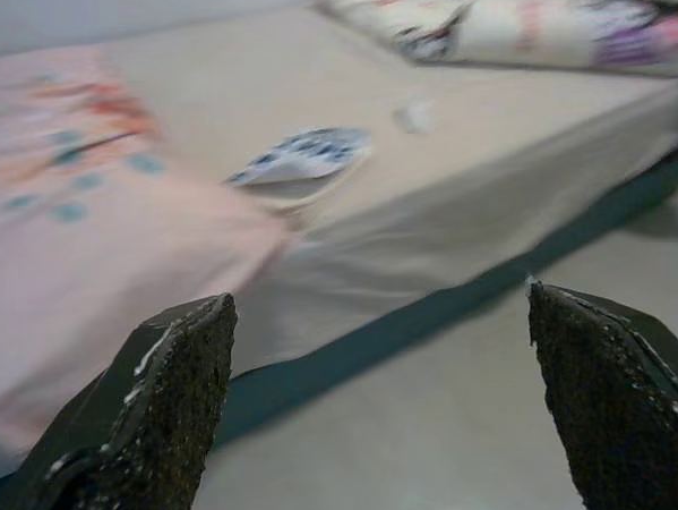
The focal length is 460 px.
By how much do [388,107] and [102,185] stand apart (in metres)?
0.54

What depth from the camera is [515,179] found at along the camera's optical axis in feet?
2.53

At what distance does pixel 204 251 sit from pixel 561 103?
71.5 centimetres

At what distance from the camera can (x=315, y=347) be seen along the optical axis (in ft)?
2.38

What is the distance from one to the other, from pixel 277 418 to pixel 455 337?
1.292 feet

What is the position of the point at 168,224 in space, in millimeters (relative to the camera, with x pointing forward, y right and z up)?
(427, -159, 28)

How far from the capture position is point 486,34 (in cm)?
88.6

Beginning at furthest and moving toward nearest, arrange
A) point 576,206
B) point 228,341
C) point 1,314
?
point 576,206, point 1,314, point 228,341

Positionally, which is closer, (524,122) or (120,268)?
(120,268)

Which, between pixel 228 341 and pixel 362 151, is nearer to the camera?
pixel 228 341

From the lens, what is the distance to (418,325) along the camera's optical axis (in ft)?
3.02

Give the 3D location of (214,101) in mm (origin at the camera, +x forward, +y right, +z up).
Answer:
(831, -225, 276)

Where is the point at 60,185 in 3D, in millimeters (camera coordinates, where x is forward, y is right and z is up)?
(419, -255, 64)

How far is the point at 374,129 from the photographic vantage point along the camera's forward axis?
76.8 centimetres

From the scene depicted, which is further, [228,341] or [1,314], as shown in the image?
[1,314]

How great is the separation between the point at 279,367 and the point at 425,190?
0.37 m

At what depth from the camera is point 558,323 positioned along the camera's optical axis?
91 mm

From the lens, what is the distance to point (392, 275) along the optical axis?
724 millimetres

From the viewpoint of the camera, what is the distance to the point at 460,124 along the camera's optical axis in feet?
2.58

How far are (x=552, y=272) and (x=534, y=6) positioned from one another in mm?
572

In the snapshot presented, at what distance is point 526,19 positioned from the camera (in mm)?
880

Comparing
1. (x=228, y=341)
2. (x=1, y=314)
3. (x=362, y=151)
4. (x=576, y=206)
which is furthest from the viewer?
(x=576, y=206)

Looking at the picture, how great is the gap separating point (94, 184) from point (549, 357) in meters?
0.44
